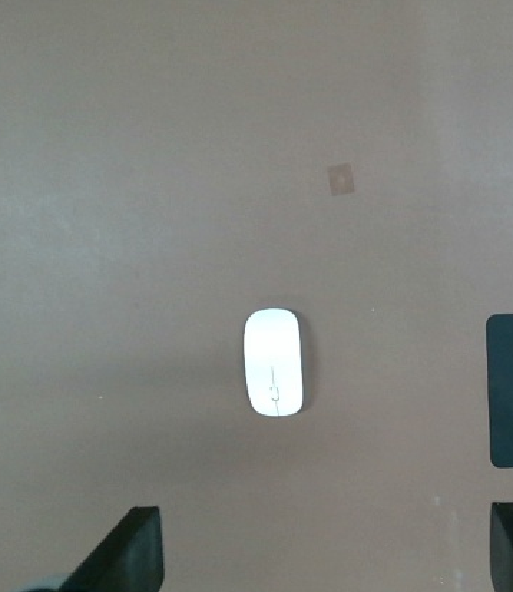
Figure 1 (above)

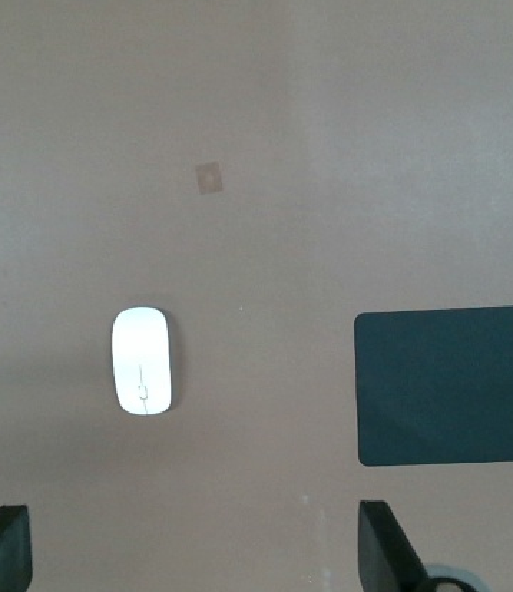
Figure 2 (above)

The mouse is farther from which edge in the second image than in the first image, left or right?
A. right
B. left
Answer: A.
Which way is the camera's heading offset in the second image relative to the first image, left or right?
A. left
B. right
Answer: B.
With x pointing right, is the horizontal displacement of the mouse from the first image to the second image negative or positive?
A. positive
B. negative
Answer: B.
